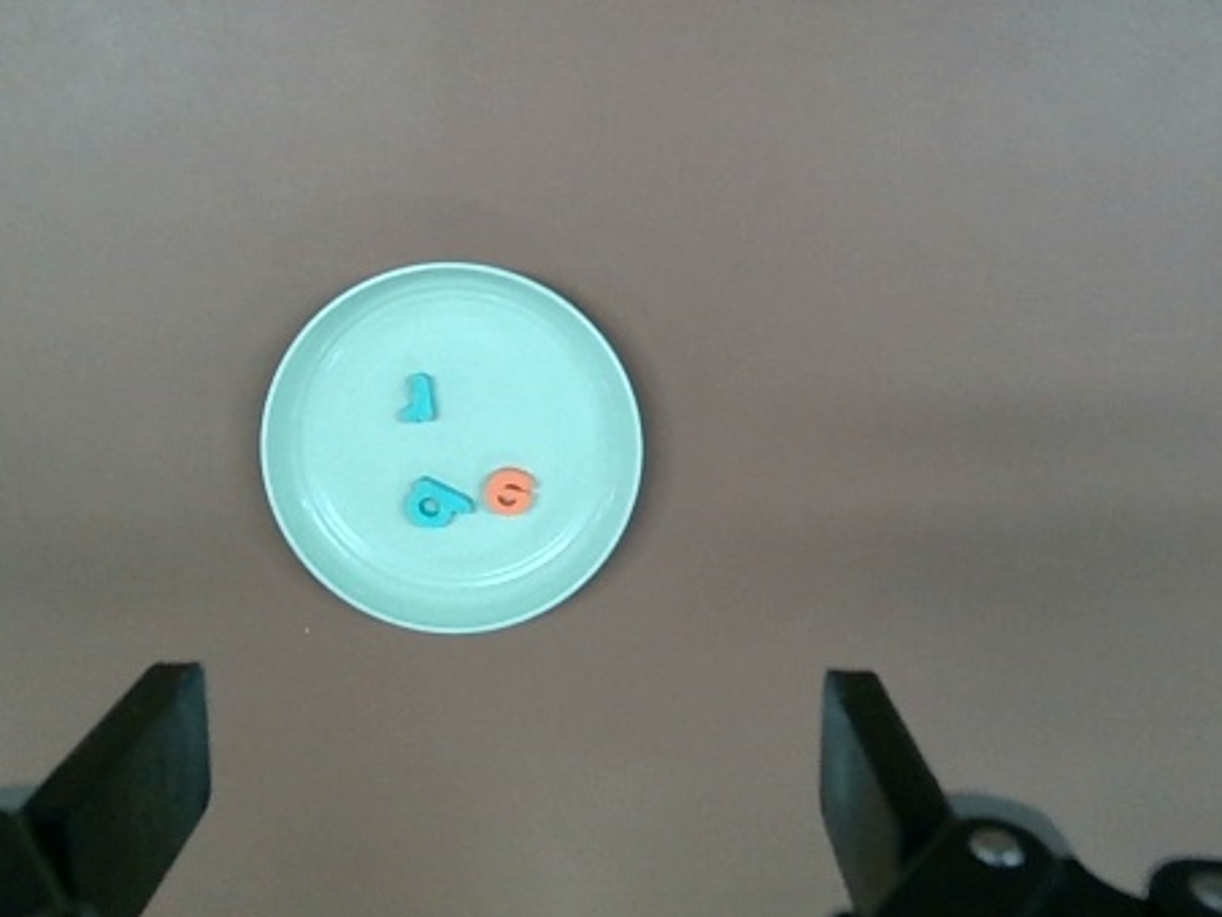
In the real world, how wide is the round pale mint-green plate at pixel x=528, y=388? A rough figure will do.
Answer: about 20 cm
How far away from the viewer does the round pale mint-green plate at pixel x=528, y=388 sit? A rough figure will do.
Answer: about 56 cm
